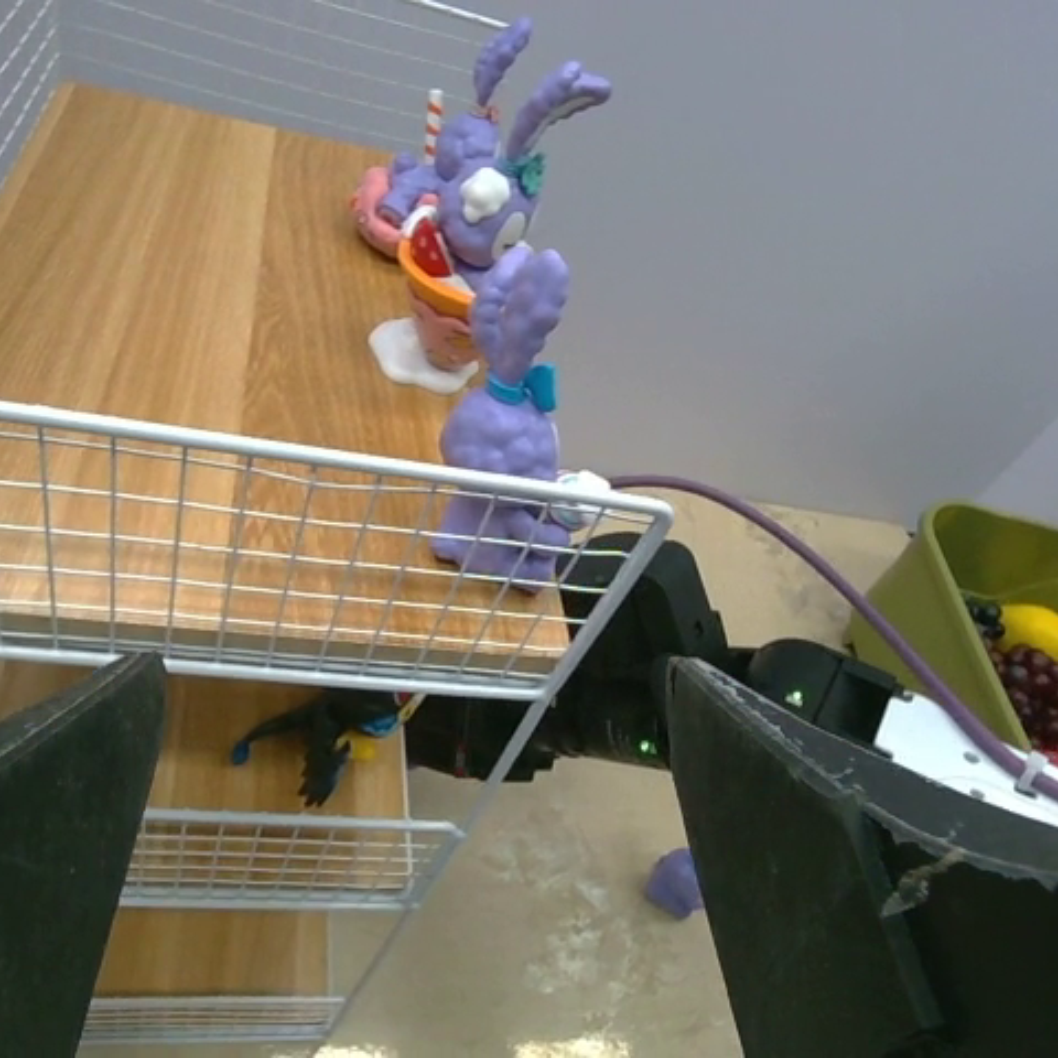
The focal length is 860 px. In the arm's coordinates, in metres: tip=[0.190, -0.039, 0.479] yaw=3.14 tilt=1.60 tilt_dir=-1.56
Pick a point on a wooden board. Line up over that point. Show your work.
Wooden board: pixel (168, 265)
Where the gripper would land: (347, 822)
Error right in the image ≈ -0.082 m
Error up in the image ≈ 0.198 m
Image right, in the arm's axes = (cos(yaw), sin(yaw)) = (cos(3.14), sin(3.14)) = (-1.000, 0.002)
Image up, in the arm's axes = (-sin(yaw), cos(yaw)) = (-0.002, -1.000)
Move = error right × image right + error up × image up = -0.082 × (-1.000, 0.002) + 0.198 × (-0.002, -1.000) = (0.082, -0.198) m
Target = tip + move = (0.190, -0.039) + (0.082, -0.198) = (0.272, -0.237) m
Distance to move = √(0.082² + (-0.198)²) = 0.214 m
Already lined up (within 0.02 m)? 0.214 ≥ 0.02, so no
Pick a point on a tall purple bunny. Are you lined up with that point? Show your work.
Tall purple bunny: pixel (497, 430)
Where the gripper would land: (347, 822)
Error right in the image ≈ 0.021 m
Error up in the image ≈ 0.082 m
Image right, in the arm's axes = (cos(yaw), sin(yaw)) = (cos(3.14), sin(3.14)) = (-1.000, 0.002)
Image up, in the arm's axes = (-sin(yaw), cos(yaw)) = (-0.002, -1.000)
Move = error right × image right + error up × image up = 0.021 × (-1.000, 0.002) + 0.082 × (-0.002, -1.000) = (-0.021, -0.082) m
Target = tip + move = (0.190, -0.039) + (-0.021, -0.082) = (0.169, -0.121) m
Distance to move = √((-0.021)² + (-0.082)²) = 0.085 m
Lined up (within 0.02 m)? 0.085 ≥ 0.02, so no
